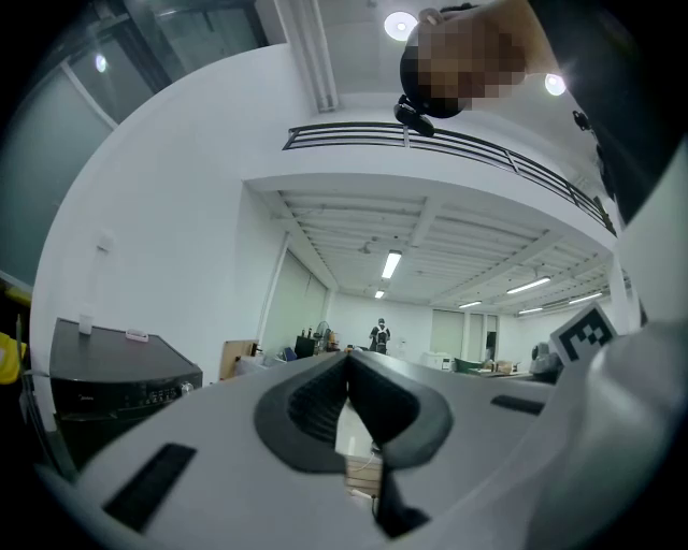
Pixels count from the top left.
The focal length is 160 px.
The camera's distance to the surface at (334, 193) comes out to 177 centimeters.
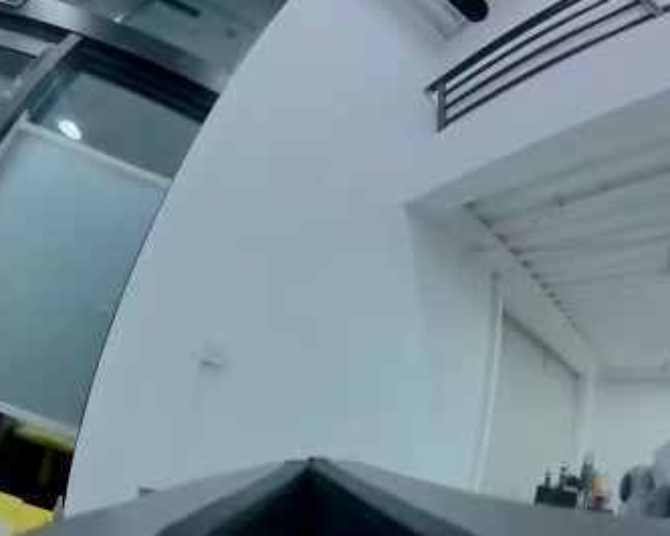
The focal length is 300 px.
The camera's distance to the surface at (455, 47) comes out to 235 centimeters.
